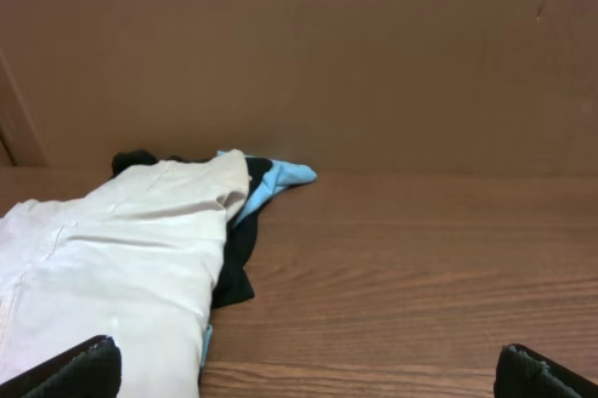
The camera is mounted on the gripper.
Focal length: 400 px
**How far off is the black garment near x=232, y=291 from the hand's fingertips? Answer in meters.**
around 0.277 m

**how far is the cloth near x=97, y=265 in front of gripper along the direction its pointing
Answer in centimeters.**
around 20.1 cm

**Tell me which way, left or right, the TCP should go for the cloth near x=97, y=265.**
left

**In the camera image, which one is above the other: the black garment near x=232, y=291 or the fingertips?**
the black garment near x=232, y=291

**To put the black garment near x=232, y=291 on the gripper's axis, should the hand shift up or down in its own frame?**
down

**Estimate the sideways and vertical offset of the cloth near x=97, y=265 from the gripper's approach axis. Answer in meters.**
left: 0.175 m / down: 0.102 m

